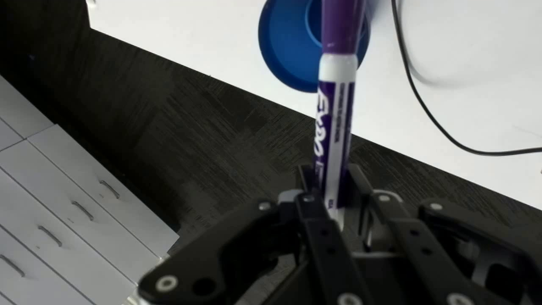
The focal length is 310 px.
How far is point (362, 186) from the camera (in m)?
0.14
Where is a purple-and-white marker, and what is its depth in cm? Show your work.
Position in the image: (330, 155)
Edge pixels: (316, 112), (351, 114)
Size in pixels = sqrt((351 - 316)**2 + (114 - 112)**2) = 35 px
Real size ~ 1.5 cm
Distance from the camera = focal length * real size / size in pixels = 310 * 1.5 / 35 = 13.3 cm
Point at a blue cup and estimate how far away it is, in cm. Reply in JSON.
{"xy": [290, 17], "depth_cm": 23.6}
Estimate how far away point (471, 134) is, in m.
0.28
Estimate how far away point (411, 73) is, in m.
0.27
